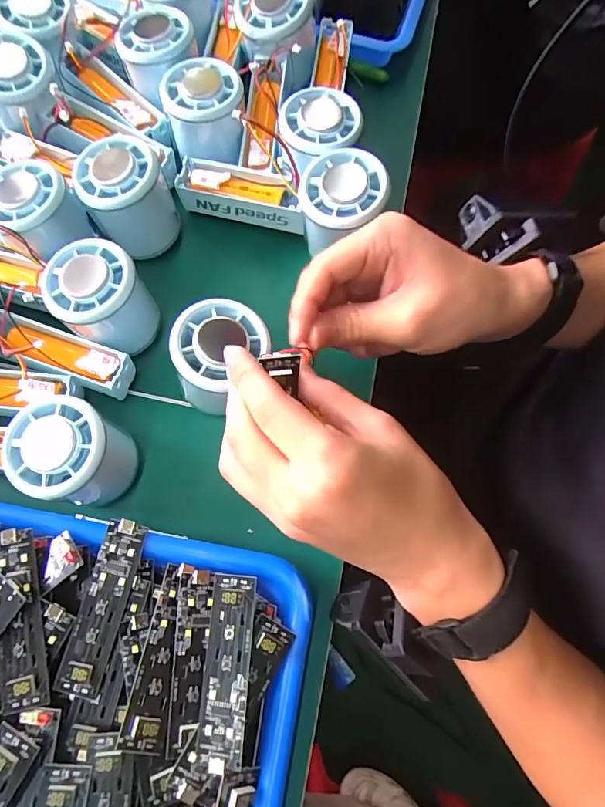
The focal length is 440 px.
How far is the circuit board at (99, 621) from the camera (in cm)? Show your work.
Edges: (130, 521), (72, 698)
True size ≈ 10.3 cm
Apparent size = sqrt((130 - 72)^2 + (698 - 521)^2) = 186 px
Distance from the camera = focal length * true size / apparent size = 440 * 10.3 / 186 = 24.4 cm
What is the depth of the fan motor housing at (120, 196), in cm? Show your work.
Edges: (104, 138), (152, 259)
True size ≈ 9.2 cm
Apparent size = sqrt((152 - 104)^2 + (259 - 138)^2) = 130 px
Distance from the camera = focal length * true size / apparent size = 440 * 9.2 / 130 = 31.1 cm
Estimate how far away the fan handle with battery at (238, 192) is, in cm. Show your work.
Edges: (175, 181), (300, 209)
True size ≈ 9.4 cm
Apparent size = sqrt((300 - 175)^2 + (209 - 181)^2) = 128 px
Distance from the camera = focal length * true size / apparent size = 440 * 9.4 / 128 = 32.3 cm
